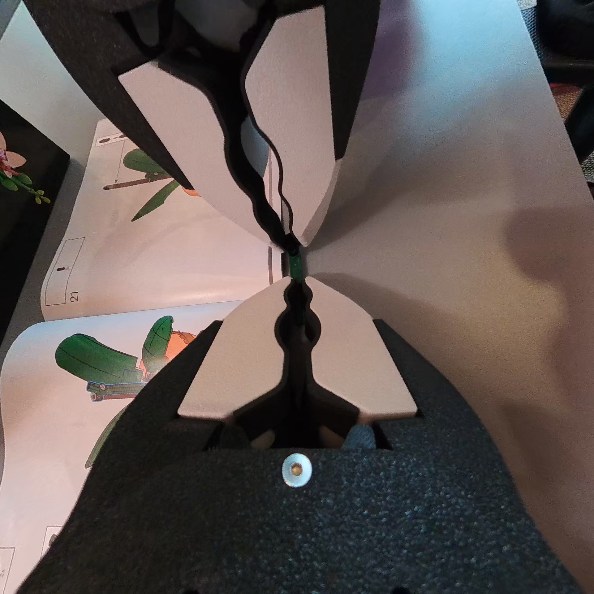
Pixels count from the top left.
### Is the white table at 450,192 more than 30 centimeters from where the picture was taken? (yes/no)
No.

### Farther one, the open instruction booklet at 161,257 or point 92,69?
The open instruction booklet at 161,257.

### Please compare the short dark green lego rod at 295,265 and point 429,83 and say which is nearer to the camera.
The short dark green lego rod at 295,265.

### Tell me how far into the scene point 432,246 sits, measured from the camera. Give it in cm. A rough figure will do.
15 centimeters.

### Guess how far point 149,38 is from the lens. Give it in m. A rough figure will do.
0.07 meters.

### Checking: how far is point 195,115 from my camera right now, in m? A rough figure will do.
0.08 meters.

